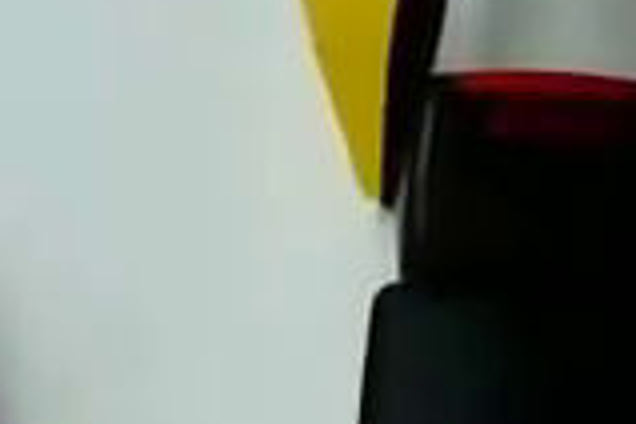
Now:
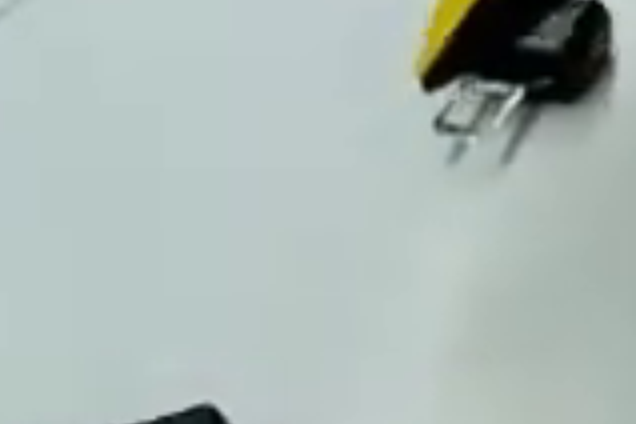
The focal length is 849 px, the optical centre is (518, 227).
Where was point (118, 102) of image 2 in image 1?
out of view
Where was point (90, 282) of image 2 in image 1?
out of view
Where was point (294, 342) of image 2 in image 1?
out of view
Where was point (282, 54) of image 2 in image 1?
out of view
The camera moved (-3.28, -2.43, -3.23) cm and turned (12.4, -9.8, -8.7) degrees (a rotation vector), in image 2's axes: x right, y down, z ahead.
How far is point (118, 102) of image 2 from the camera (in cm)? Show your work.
Match in image 1: out of view, so can't triangulate
Estimated depth: about 32.3 cm
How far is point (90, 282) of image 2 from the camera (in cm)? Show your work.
Match in image 1: out of view, so can't triangulate
Estimated depth: about 24.9 cm
